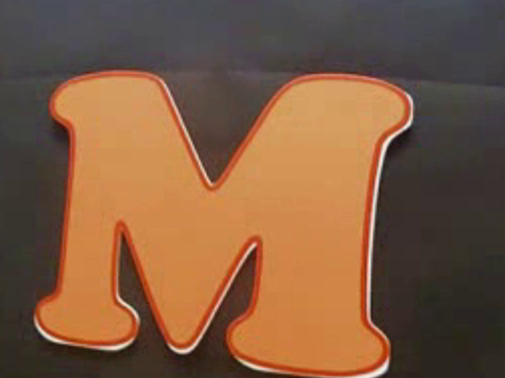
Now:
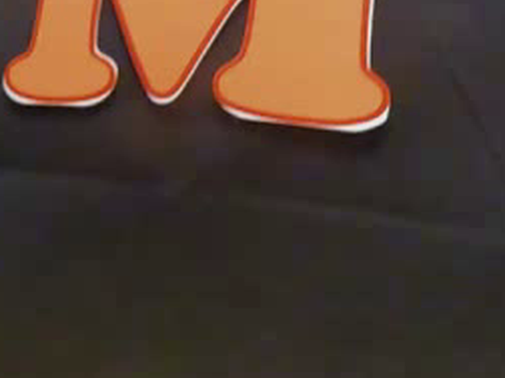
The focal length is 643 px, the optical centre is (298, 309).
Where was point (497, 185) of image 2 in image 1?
out of view
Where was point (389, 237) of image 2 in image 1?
out of view
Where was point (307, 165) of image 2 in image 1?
out of view
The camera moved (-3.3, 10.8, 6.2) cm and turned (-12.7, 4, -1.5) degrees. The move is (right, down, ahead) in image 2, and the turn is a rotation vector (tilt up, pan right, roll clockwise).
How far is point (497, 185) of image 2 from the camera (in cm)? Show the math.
Same point in image 1: out of view, so can't triangulate
Estimated depth: about 52.1 cm
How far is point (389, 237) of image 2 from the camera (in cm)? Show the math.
Same point in image 1: out of view, so can't triangulate
Estimated depth: about 55.1 cm
